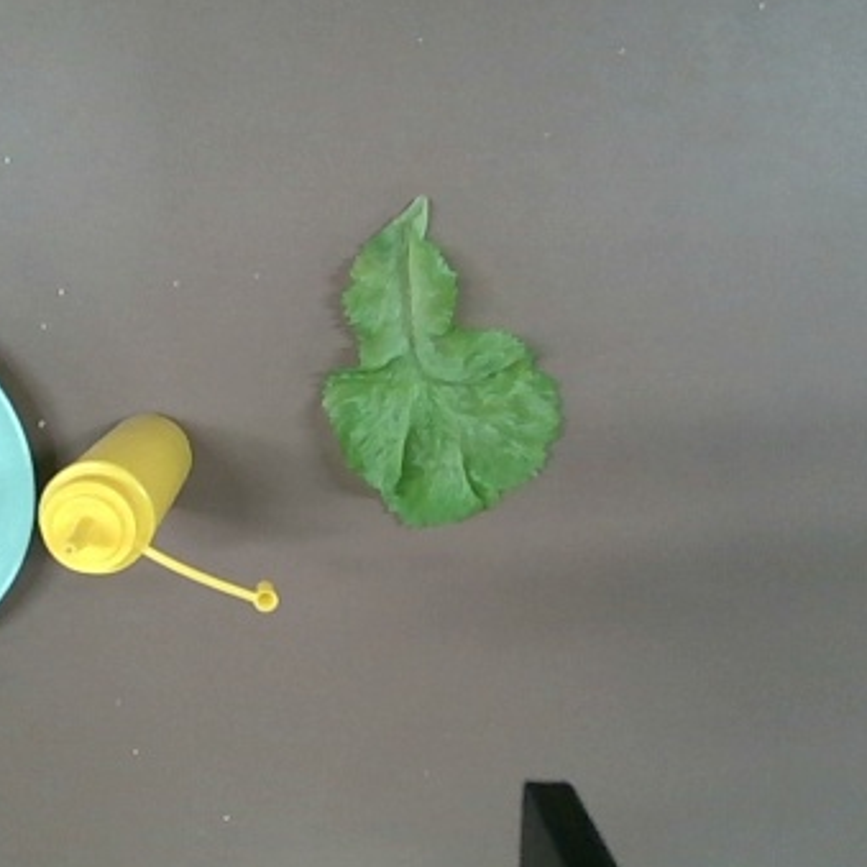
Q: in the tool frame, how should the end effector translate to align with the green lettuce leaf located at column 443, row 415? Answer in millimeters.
Depth aside, aligning with the green lettuce leaf located at column 443, row 415 needs a move of 87 mm right and 33 mm up.
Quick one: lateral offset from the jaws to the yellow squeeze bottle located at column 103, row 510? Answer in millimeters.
The sideways correction needed to align the end effector with the yellow squeeze bottle located at column 103, row 510 is 67 mm left.
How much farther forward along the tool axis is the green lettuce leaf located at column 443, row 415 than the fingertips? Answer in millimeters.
In the gripper's forward direction, the gap from the tips to the green lettuce leaf located at column 443, row 415 measures 370 mm.
